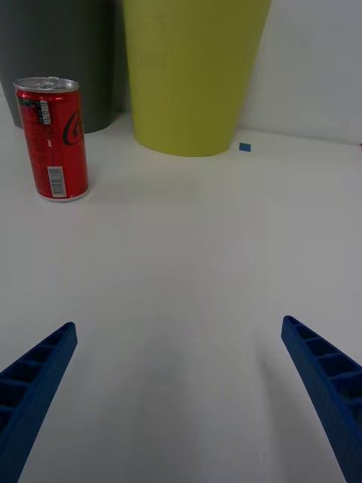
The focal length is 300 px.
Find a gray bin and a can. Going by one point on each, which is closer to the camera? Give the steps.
Gray bin: pixel (65, 61), depth ≈ 38.9 cm
Can: pixel (53, 139), depth ≈ 25.5 cm
Depths: 25.5 < 38.9
Closer: can
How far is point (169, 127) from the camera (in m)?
0.40
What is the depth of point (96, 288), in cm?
21.5
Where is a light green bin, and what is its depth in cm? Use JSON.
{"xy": [194, 71], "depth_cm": 35.2}
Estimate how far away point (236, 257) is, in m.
0.26
